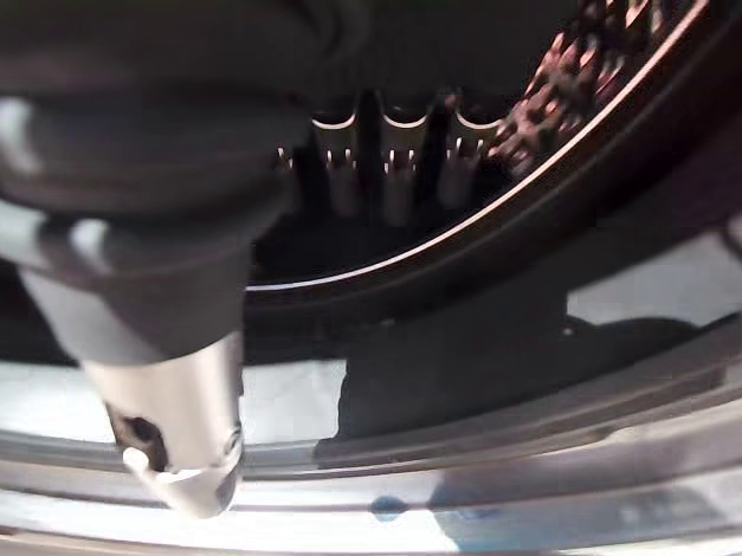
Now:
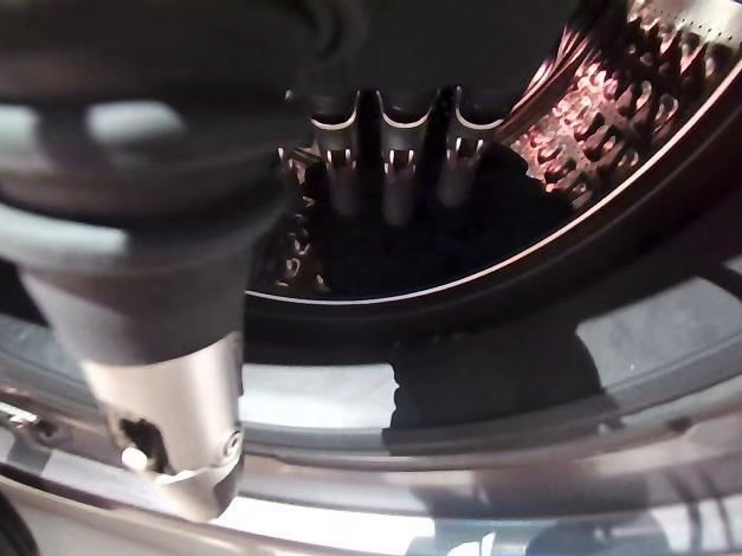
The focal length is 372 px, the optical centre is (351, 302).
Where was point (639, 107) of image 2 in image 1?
[583, 64]
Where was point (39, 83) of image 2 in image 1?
on the gripper
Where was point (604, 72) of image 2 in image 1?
hidden
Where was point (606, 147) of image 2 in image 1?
[549, 108]
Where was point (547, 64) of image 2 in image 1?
hidden
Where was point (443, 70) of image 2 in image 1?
on the gripper
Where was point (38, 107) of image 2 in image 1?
on the gripper
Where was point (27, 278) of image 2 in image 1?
on the gripper
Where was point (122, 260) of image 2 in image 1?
on the gripper
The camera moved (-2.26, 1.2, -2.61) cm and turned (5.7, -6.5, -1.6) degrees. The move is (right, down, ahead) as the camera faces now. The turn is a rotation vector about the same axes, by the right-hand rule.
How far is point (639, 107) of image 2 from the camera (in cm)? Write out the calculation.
Same point in image 1: (583, 64)
Lens distortion: small
Corrected for the turn = (583, 64) rotated by (-5.7, 6.5, 1.6) degrees = (637, 104)
Parallax in y = 104 − 107 = -3 px, too small to triangulate
Estimated depth ≈ 35.3 cm
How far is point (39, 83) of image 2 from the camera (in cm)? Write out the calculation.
Same point in image 1: it moves with the camera, so can't triangulate
Estimated depth ≈ 4.1 cm
